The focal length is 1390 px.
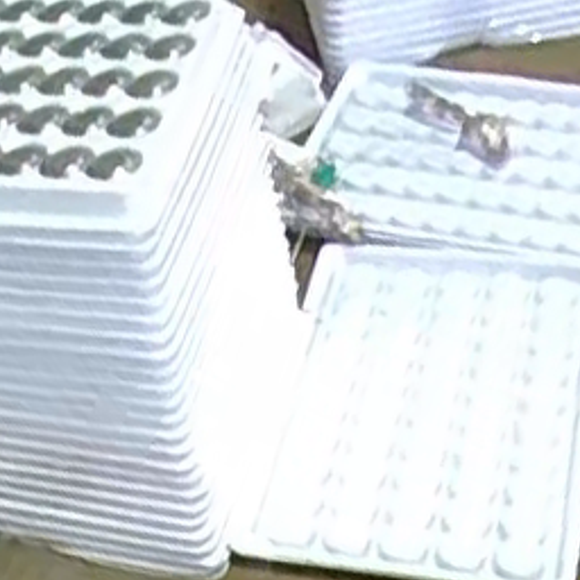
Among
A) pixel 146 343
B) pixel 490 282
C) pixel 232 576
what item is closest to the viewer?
pixel 146 343

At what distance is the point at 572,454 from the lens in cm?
39.7

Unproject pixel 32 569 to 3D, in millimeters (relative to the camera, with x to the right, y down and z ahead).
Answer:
(-74, 80, 394)

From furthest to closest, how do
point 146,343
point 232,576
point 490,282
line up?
point 490,282 > point 232,576 > point 146,343

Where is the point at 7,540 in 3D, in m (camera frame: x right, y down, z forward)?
(-0.083, 0.073, 0.402)

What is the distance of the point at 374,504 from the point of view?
39.4cm

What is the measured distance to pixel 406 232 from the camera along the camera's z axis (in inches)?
18.69

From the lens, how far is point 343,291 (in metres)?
0.462

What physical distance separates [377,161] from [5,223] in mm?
212

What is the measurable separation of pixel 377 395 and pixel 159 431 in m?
0.092

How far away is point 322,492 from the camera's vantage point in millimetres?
394

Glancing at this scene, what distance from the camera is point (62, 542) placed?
1.294 feet

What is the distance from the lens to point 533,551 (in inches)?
14.84

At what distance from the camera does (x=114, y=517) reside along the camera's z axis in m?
0.382

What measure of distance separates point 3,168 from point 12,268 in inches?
0.97

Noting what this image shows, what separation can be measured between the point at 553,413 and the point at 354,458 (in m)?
0.061

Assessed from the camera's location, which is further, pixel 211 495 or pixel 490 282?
pixel 490 282

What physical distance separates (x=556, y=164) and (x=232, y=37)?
0.174 m

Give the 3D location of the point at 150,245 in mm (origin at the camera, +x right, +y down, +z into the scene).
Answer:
(-32, -10, 316)

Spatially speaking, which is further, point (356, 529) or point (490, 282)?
point (490, 282)

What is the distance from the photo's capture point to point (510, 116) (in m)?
0.521

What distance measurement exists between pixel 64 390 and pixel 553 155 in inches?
8.73
